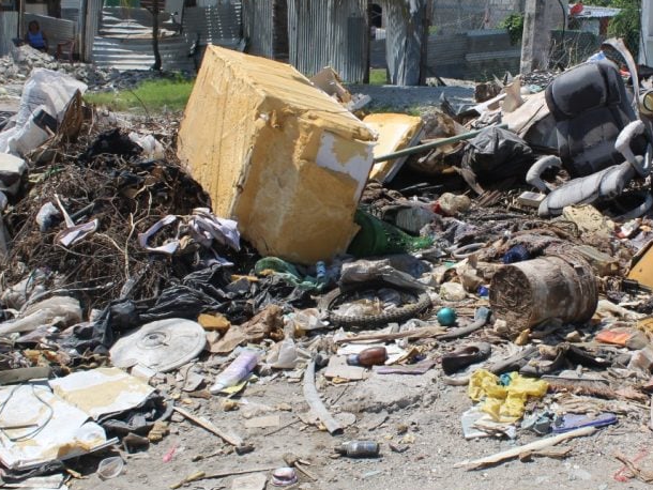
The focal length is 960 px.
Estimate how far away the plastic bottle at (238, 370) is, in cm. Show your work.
Edge pixels: (257, 348), (215, 393)
Real size across the line of sight ≈ 32.1 cm
Apparent size = sqrt((257 - 215)^2 + (393 - 348)^2) = 62 px
Distance = focal length * real size / apparent size = 960 * 32.1 / 62 = 497.0 cm
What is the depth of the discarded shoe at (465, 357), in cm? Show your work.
Edge pixels: (440, 366), (491, 349)
Real size across the line of sight ≈ 27.9 cm
Apparent size = sqrt((491 - 440)^2 + (366 - 349)^2) = 54 px
Distance = focal length * real size / apparent size = 960 * 27.9 / 54 = 496.0 cm
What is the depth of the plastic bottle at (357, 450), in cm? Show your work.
Edge pixels: (334, 449), (380, 449)
Real size across the line of sight ≈ 20.1 cm
Apparent size = 380 - 334 = 46 px
Distance = focal length * real size / apparent size = 960 * 20.1 / 46 = 419.5 cm
